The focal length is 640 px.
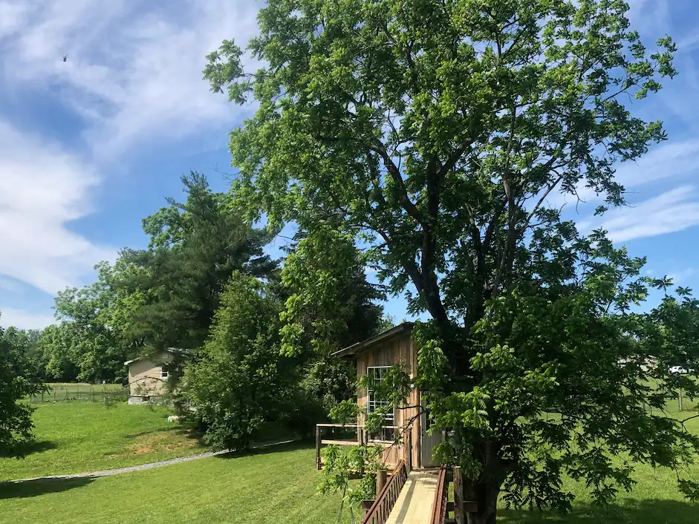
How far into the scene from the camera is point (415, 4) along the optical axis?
48.1 ft

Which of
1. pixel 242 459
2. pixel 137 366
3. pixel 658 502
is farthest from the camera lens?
pixel 137 366

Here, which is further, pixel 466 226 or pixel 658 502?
pixel 658 502

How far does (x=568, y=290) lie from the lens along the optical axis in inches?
583

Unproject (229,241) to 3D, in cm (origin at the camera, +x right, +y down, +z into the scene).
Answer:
(-791, -135, 4231)

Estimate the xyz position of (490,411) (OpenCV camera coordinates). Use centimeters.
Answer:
(311, 330, 1395)

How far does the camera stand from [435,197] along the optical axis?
15603 millimetres

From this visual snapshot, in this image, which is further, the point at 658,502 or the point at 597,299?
the point at 658,502

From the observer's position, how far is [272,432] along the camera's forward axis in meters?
41.2

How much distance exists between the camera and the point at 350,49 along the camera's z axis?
15113mm

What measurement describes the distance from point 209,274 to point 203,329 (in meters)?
3.57

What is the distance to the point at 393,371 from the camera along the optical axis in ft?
45.3

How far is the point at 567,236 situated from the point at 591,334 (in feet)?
11.0

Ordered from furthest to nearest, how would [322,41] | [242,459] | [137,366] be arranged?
1. [137,366]
2. [242,459]
3. [322,41]

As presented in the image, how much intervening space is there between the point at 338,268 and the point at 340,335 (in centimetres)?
2582

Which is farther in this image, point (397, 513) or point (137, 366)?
point (137, 366)

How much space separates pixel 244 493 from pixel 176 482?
4.85 m

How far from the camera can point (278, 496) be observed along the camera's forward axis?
22.9 m

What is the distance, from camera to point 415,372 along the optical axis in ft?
57.8

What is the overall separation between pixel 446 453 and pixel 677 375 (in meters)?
5.53

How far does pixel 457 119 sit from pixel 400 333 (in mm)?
7515

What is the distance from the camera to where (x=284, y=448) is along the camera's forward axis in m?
34.7

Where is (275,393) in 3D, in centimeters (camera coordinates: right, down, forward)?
(-408, 730, 3536)
